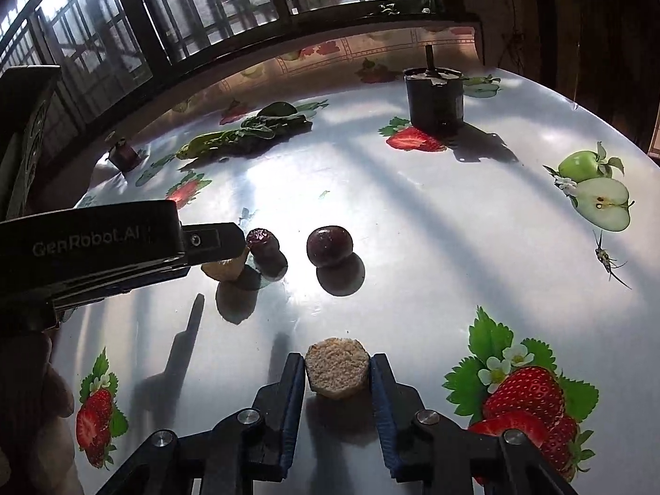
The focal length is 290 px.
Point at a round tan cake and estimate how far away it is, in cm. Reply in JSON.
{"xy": [337, 368], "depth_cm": 11.3}
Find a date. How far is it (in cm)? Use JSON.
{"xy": [263, 240], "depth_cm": 17.6}
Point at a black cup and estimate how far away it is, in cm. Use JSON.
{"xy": [435, 100], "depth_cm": 21.6}
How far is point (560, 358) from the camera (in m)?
0.104
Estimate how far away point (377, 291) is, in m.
0.152
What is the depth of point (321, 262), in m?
0.161
